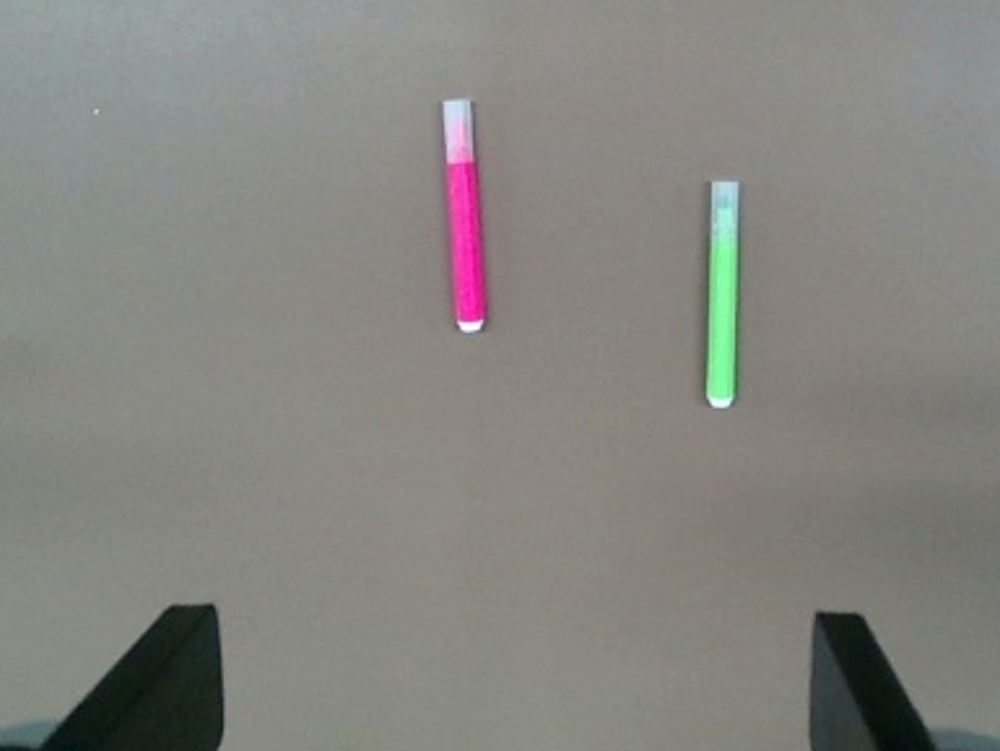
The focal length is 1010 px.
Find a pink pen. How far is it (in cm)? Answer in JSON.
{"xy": [458, 113], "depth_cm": 57.1}
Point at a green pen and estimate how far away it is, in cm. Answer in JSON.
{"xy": [723, 196], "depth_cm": 57.8}
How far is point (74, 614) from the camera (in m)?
0.619
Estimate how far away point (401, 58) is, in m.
0.571
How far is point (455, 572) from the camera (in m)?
0.614
